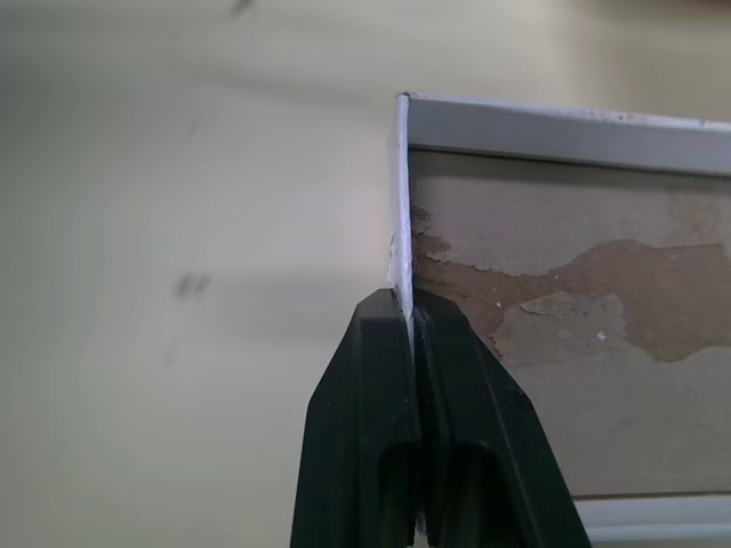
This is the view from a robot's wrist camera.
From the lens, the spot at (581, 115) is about 10.8 centimetres away.
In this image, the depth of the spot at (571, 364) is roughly 10.7 centimetres.
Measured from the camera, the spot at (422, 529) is 6.6 centimetres away.
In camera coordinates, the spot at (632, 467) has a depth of 10.3 centimetres.
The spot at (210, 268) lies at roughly 11.7 centimetres from the camera.
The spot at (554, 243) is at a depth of 11.6 centimetres.
